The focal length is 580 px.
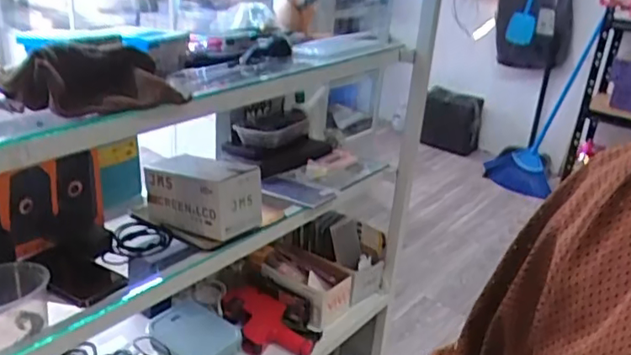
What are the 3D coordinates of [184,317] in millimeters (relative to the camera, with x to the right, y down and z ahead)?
(-251, 268, 1119)

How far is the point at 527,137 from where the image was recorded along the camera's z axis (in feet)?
8.751

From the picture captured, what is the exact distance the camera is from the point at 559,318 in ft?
0.816

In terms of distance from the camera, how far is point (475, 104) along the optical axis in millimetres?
2795

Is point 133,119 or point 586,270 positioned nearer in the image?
point 586,270

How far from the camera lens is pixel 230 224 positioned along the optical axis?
0.876 meters

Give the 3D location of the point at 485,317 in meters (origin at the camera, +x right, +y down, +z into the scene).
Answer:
(0.093, 0.077, 0.321)

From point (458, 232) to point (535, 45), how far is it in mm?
928

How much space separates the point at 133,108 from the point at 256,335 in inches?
23.93

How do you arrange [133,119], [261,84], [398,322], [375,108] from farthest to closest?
[375,108] → [398,322] → [261,84] → [133,119]

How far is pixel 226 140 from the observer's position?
43.33 inches

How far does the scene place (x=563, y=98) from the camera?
2.415m

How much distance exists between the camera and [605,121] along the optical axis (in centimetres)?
227.7

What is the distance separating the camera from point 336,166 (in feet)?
3.852

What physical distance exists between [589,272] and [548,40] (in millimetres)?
2471

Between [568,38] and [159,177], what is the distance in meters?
2.090

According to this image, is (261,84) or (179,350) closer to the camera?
(261,84)

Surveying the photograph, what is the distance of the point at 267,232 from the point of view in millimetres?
969

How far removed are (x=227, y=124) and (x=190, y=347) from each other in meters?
0.408

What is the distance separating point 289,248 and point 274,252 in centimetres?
3.6

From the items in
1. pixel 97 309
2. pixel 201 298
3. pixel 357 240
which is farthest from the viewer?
pixel 357 240

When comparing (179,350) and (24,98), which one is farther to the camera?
(179,350)

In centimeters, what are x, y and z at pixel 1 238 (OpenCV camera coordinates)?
(-43.0, 8.3, 79.8)
